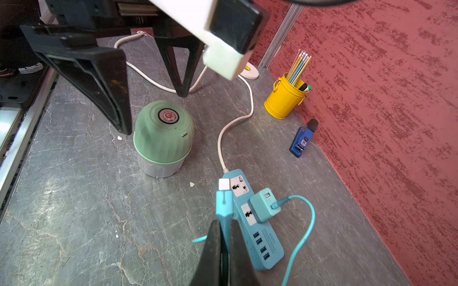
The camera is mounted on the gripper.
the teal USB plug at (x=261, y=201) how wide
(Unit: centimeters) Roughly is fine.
Approximately 5 centimeters.
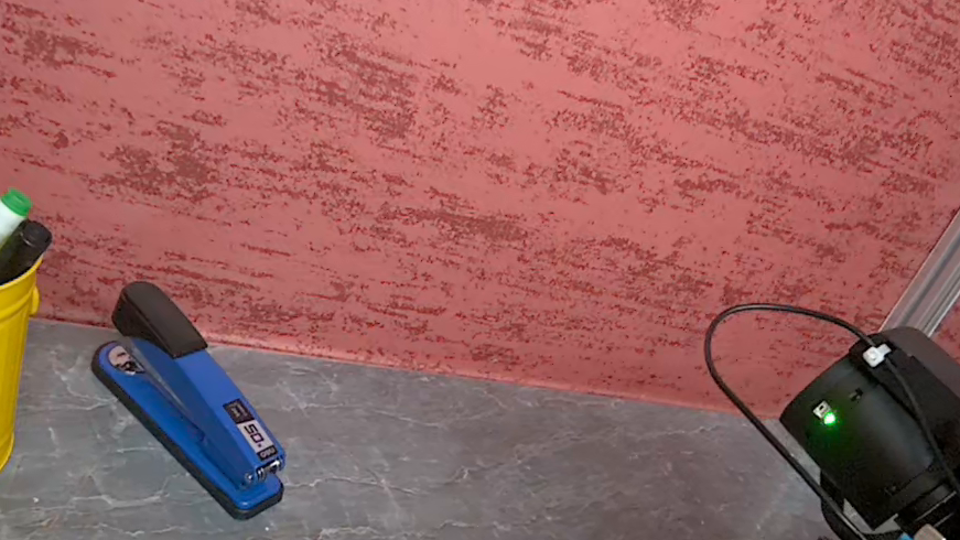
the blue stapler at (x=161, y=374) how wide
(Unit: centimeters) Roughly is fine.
Approximately 6 centimeters.
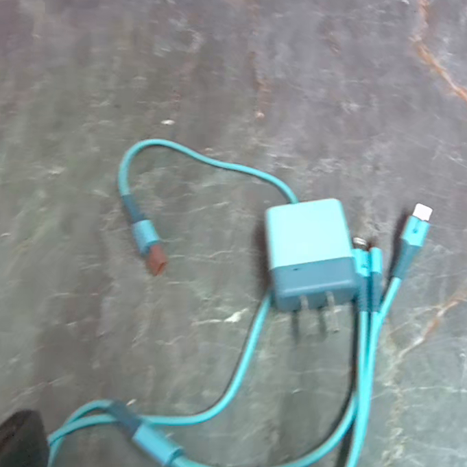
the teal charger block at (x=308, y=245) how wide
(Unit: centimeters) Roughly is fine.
Approximately 4 centimeters.
